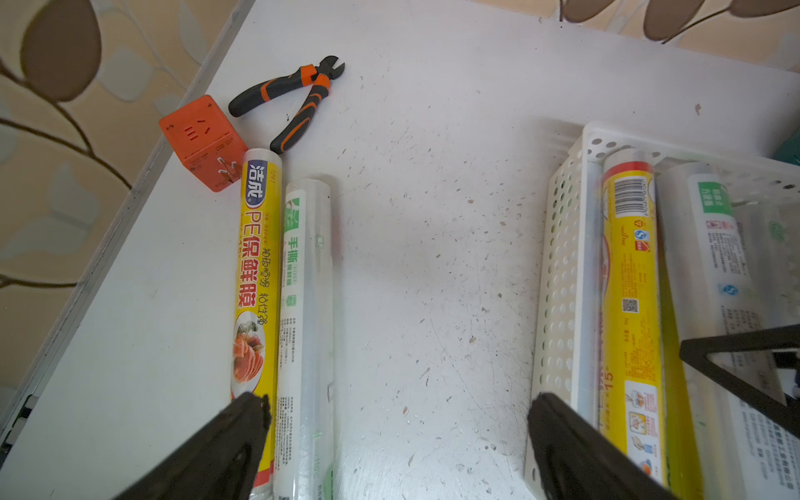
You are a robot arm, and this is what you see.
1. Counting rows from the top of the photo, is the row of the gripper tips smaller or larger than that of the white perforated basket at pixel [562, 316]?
larger
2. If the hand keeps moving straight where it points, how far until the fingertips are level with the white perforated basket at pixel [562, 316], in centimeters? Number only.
13.5
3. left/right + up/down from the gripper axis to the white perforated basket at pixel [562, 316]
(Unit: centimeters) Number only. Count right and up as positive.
(14.7, -7.6)
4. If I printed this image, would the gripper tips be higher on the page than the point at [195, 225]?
no
